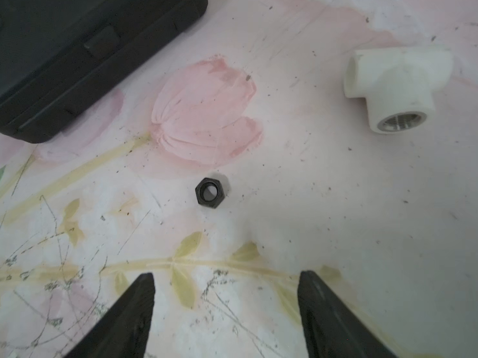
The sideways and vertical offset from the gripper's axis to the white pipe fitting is 13 cm to the right and 7 cm up.
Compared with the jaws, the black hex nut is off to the left.
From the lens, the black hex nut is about 18 cm away.
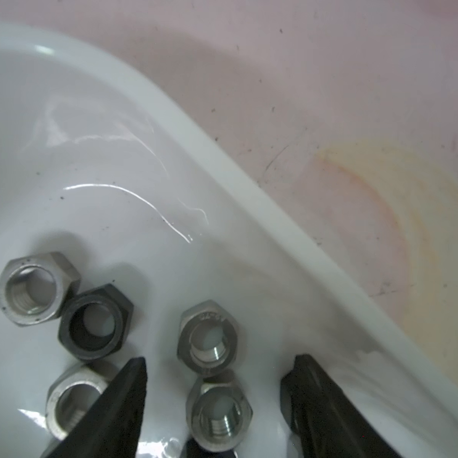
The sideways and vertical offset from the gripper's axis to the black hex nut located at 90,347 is 5 cm to the left and 0 cm up.
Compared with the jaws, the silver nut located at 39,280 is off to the left.
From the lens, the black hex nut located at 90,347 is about 10 cm away.
